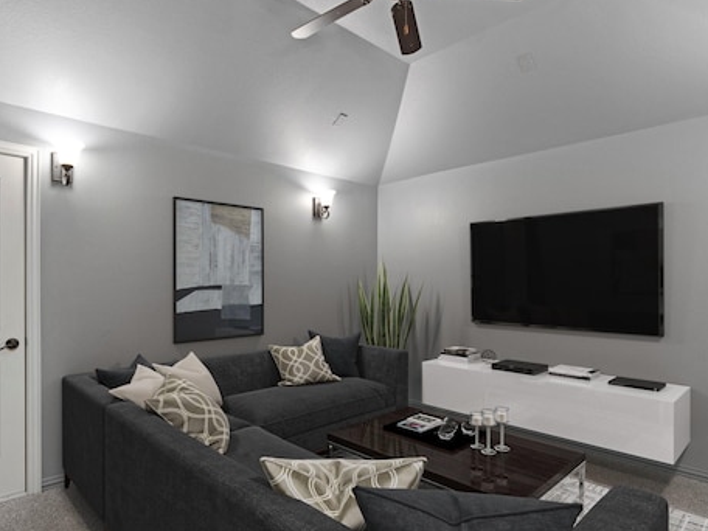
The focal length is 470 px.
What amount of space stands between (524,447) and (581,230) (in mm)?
1939

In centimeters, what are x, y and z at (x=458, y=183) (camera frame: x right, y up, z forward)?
(99, 78, 464)

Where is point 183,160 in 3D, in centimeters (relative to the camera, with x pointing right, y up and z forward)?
(-135, 82, 364)

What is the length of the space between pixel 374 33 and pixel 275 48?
0.71 metres

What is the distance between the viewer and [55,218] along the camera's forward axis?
9.63 ft

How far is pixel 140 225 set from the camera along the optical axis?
3.36 meters

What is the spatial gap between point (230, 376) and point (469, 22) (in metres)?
3.03

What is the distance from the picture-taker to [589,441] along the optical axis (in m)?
3.26

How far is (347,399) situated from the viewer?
140 inches

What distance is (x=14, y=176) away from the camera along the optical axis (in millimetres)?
2782

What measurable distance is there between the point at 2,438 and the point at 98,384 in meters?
0.70

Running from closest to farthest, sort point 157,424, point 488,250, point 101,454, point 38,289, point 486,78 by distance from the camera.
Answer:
1. point 157,424
2. point 101,454
3. point 38,289
4. point 486,78
5. point 488,250

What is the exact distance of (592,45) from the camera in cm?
318

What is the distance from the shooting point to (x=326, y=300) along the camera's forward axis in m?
4.73

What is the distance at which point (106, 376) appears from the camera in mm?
2743

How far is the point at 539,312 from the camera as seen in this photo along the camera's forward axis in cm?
404

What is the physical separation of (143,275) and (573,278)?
3.33m

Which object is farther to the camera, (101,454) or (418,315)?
(418,315)

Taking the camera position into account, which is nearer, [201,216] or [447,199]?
[201,216]

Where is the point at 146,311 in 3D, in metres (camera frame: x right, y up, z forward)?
(-1.55, -0.34, 3.39)

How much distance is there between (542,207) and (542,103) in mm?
851

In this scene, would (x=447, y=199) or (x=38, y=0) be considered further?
(x=447, y=199)

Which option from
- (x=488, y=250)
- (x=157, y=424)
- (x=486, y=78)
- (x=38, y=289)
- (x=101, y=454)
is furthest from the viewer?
(x=488, y=250)
